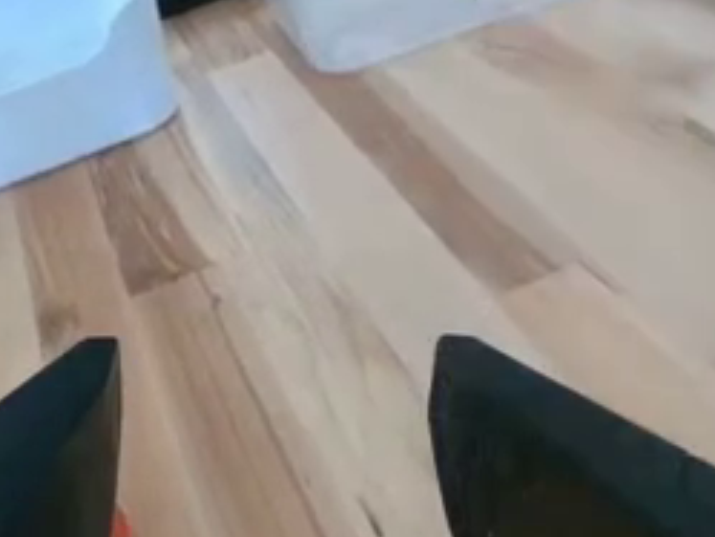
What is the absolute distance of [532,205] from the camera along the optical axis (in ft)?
1.376

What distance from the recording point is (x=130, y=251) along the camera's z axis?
43.9 cm

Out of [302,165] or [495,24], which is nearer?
[302,165]

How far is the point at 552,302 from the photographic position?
1.224 feet

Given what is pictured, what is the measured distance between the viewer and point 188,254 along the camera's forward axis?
431mm

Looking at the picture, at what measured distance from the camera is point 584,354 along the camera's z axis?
1.150 feet

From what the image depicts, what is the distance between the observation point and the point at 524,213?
0.417 m

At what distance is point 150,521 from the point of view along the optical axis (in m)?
0.318

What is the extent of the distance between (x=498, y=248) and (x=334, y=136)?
4.98 inches

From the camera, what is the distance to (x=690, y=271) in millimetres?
375

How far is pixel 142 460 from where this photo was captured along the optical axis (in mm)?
339

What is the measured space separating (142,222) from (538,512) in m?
0.395

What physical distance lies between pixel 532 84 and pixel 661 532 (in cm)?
44.8

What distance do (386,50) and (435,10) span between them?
3.5cm

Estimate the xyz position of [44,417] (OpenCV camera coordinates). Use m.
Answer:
(-0.028, 0.013, 0.079)

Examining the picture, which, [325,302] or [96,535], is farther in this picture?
[325,302]

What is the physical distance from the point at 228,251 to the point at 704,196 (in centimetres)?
20.1

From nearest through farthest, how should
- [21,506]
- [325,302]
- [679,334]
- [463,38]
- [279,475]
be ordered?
[21,506]
[279,475]
[679,334]
[325,302]
[463,38]

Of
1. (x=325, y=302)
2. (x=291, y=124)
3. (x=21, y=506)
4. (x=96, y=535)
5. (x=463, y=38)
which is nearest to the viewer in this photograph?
(x=21, y=506)

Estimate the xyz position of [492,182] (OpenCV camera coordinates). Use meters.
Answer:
(0.059, -0.039, 0.436)

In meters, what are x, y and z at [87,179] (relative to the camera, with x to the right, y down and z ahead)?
(-0.149, -0.049, 0.496)

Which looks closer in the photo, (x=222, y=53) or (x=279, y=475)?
(x=279, y=475)

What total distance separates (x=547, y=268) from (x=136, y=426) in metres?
0.173
